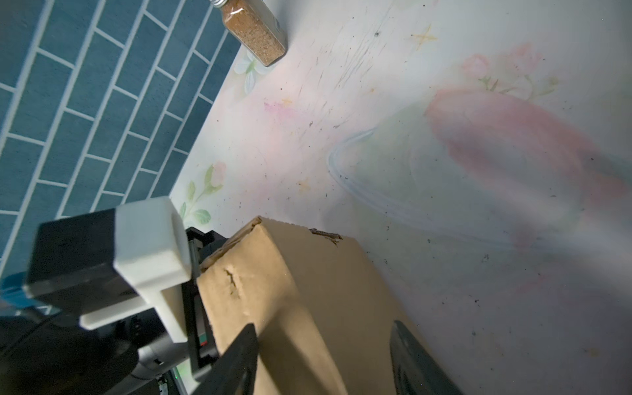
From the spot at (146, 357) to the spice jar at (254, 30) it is 37.8 centimeters.
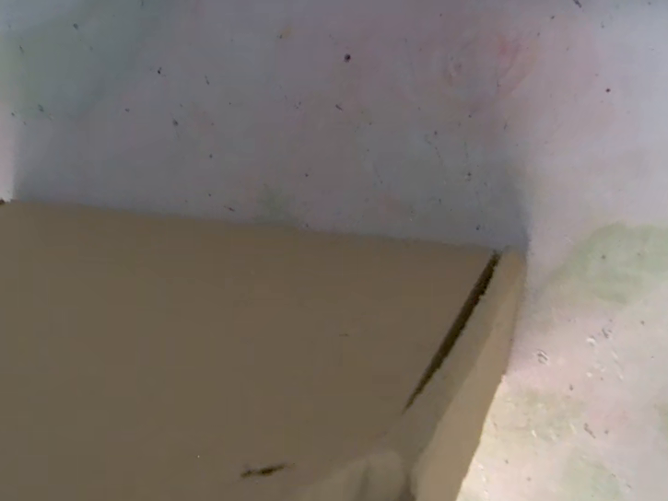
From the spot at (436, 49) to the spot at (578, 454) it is 16.6 centimeters.
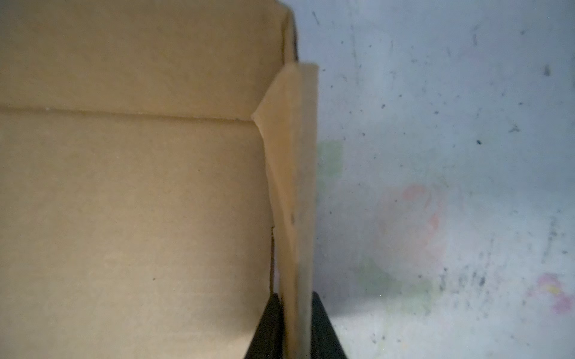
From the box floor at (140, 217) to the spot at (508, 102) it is 19.8 centimeters.
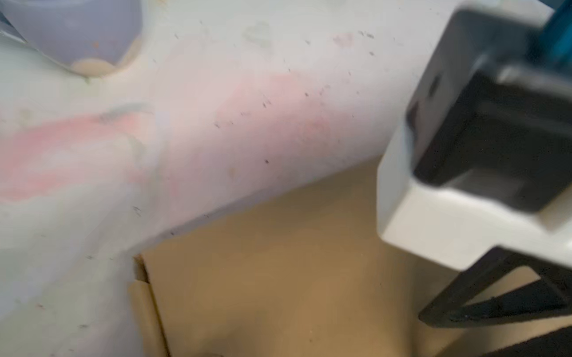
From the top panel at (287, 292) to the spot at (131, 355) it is 11.6 centimeters.
